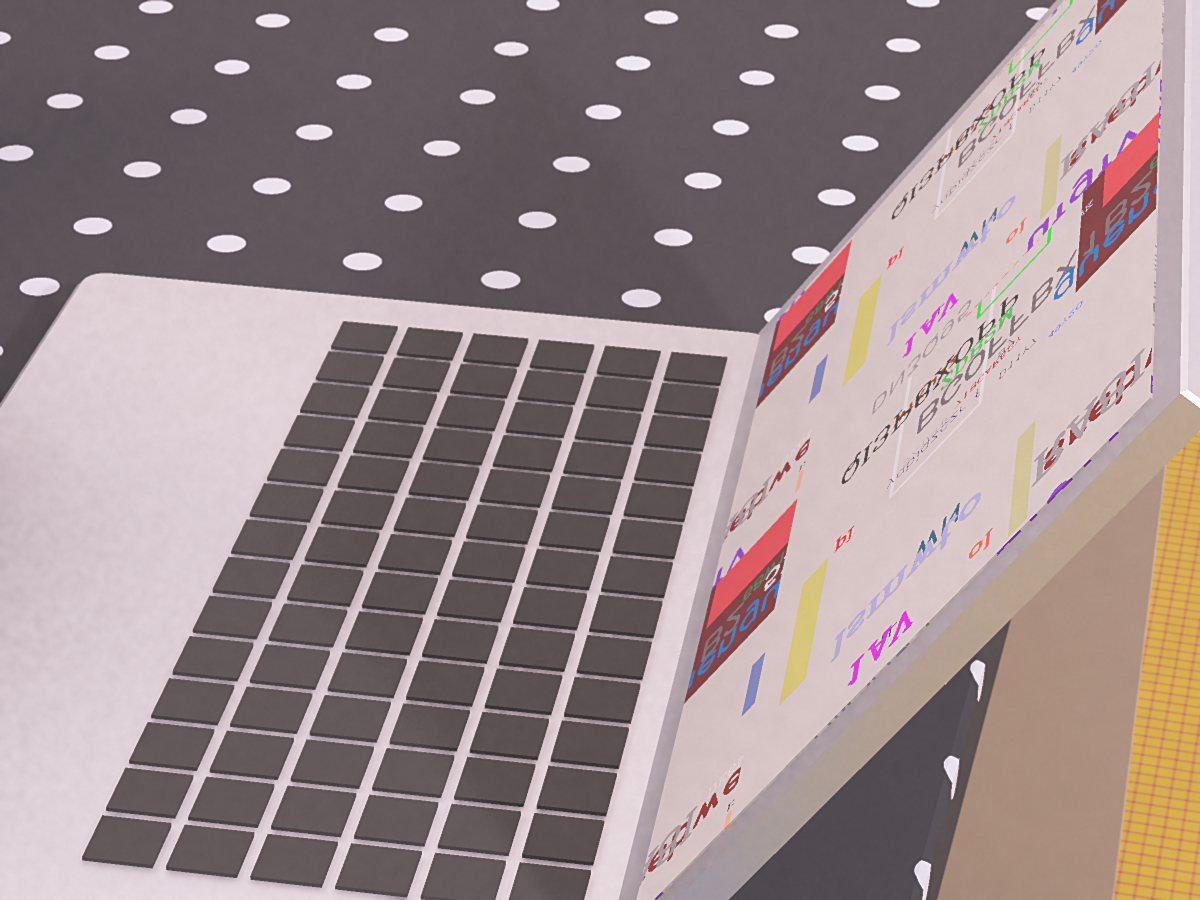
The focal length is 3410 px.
1. Compute the depth of the laptop located at column 582, row 527 in camera coordinates. Tell me briefly.
Maybe 88.0 cm.
2. i need the depth for the surface at column 759, row 372
Tell me briefly.
Estimated at 94.8 cm.
3. Which is the far one, the surface at column 1075, row 558 or the surface at column 157, row 291? Tell me briefly.
The surface at column 1075, row 558 lies farther out.
